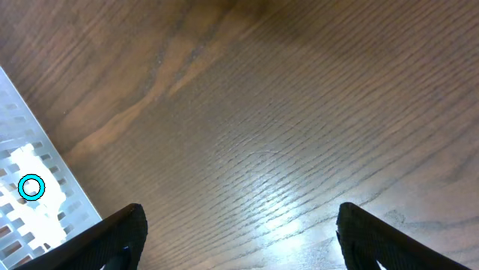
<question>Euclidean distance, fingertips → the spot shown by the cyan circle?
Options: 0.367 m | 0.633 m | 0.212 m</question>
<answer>0.212 m</answer>
